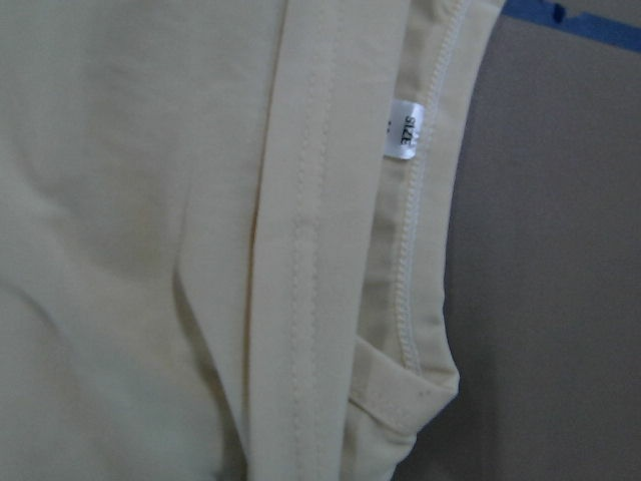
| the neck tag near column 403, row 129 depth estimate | 15.5 cm |
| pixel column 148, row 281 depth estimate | 13.8 cm |
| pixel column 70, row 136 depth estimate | 13.6 cm |
